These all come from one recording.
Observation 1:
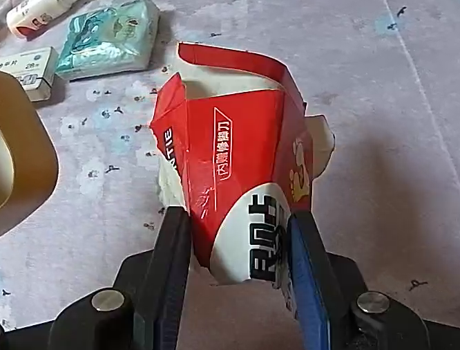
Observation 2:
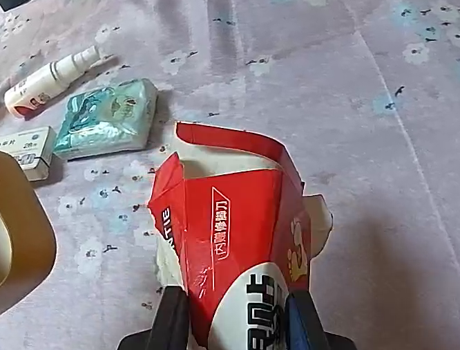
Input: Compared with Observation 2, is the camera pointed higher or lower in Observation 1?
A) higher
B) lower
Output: B)
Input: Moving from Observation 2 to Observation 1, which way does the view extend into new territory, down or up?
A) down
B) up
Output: A)
